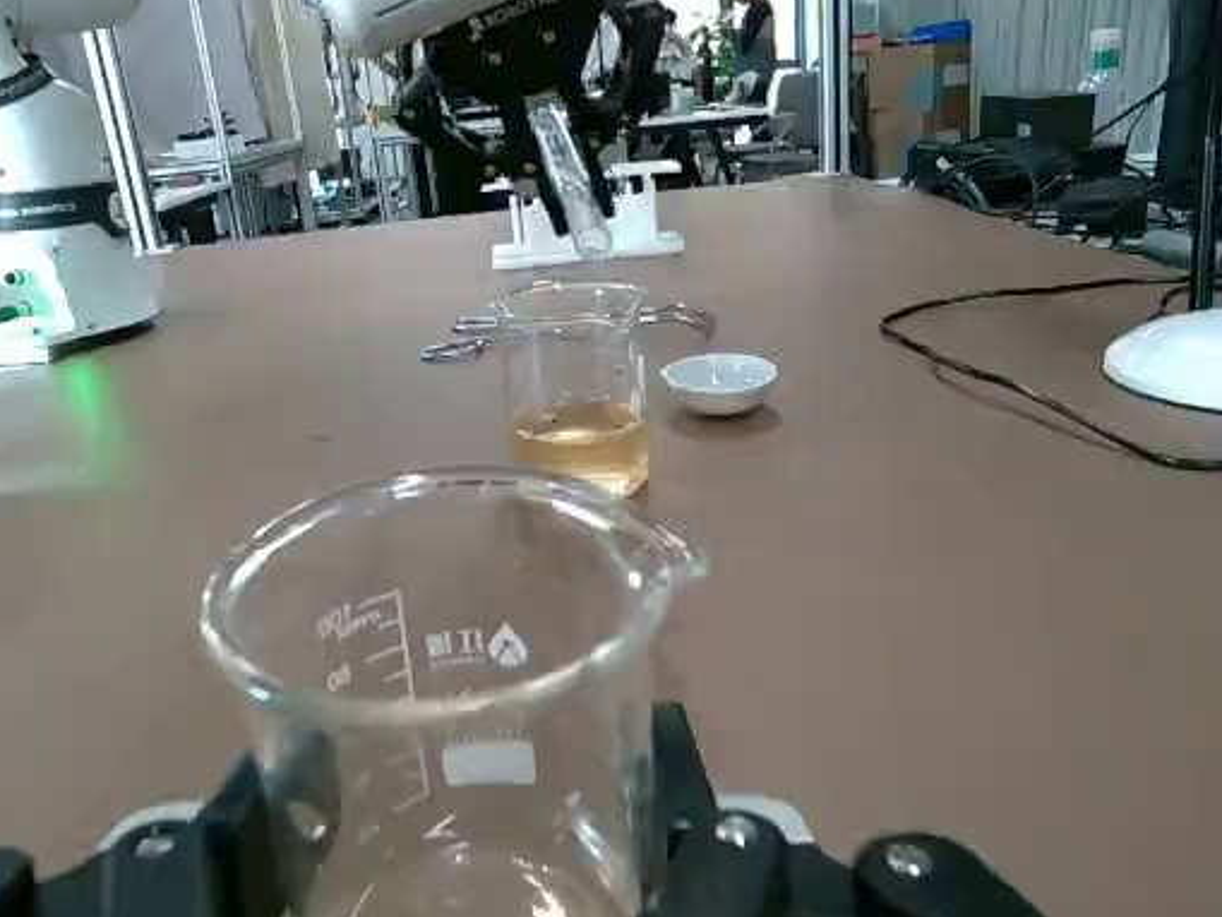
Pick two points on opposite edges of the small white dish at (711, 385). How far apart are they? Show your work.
True size ≈ 6.0 cm
Opposite edges: (668, 385), (771, 385)
Size in the image = 771 − 668 = 103 px
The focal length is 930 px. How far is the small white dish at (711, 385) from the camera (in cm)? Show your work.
Depth = focal length × true size / size in the image = 930 × 6.0 / 103 = 54.2 cm
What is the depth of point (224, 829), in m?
0.111
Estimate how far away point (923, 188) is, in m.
1.284
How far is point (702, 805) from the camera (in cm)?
11.3
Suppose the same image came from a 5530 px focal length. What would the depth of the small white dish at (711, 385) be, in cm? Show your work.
Depth = focal length × true size / size in the image = 5530 × 6.0 / 103 = 322.1 cm
